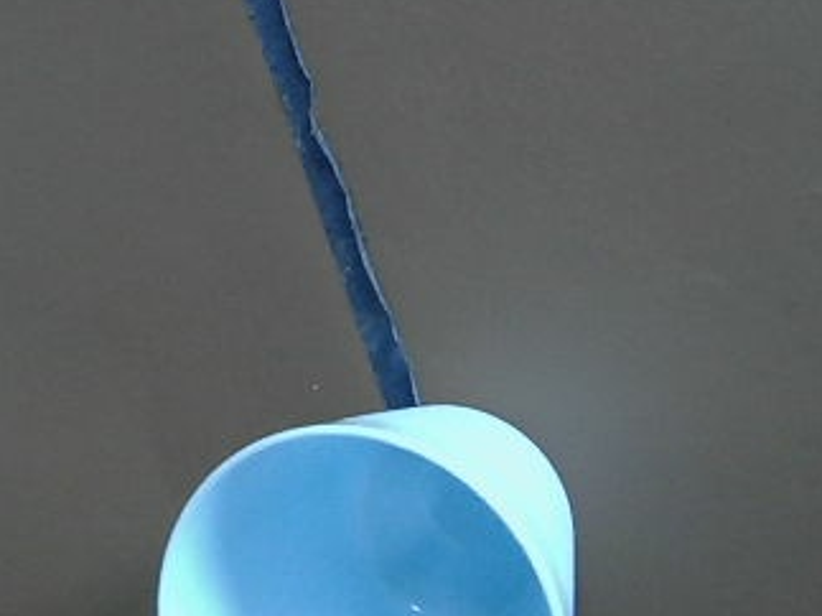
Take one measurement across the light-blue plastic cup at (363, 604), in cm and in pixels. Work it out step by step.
True span ≈ 7.6 cm
Edge pixels: (158, 596), (570, 613)
Span in the image = √((570 − 158)² + (613 − 596)²) = 412 px
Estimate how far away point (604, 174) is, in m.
0.270
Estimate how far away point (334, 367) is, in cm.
29.7
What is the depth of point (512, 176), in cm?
27.8
